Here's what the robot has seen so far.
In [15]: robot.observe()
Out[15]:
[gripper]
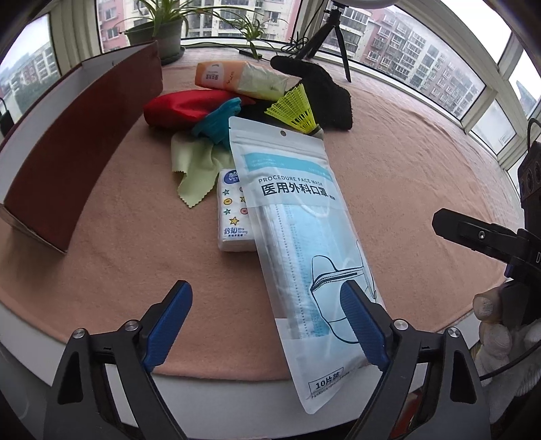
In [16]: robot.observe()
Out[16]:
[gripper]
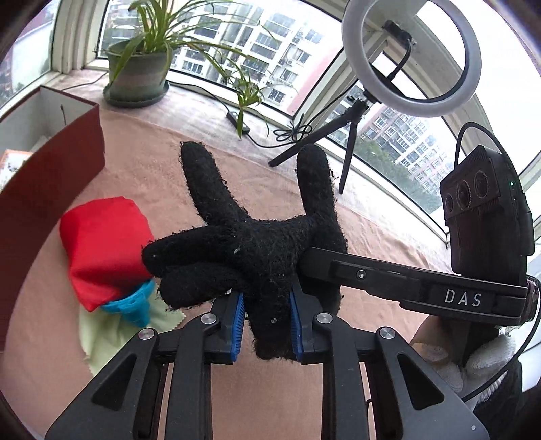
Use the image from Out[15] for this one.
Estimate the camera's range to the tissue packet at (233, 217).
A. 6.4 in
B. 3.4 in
A
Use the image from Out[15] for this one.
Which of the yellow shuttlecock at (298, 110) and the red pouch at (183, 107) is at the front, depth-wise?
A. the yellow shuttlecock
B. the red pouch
B
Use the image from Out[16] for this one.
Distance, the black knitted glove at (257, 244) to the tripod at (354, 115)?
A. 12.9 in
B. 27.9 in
A
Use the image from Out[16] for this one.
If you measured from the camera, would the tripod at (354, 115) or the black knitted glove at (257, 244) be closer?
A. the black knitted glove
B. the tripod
A
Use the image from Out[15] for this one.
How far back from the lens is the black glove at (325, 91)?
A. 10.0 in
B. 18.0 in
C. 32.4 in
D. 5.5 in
A
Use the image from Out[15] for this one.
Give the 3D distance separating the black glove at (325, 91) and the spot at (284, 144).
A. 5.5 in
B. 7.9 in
A
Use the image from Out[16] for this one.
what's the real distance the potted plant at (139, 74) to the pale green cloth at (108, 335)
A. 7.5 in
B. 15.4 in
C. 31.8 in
B
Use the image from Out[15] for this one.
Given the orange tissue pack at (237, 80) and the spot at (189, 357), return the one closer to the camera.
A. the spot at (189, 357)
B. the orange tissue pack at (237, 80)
A
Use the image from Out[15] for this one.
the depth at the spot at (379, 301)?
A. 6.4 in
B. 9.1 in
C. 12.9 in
A
